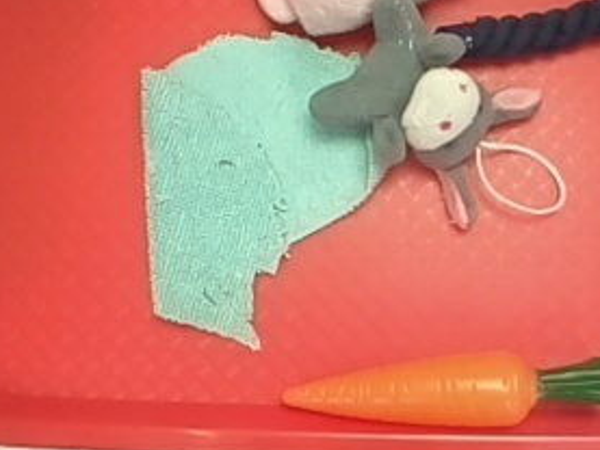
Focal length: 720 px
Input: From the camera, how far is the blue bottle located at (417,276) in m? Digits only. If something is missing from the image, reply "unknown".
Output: unknown
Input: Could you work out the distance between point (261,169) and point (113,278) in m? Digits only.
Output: 0.075
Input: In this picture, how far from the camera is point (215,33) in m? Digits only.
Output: 0.310
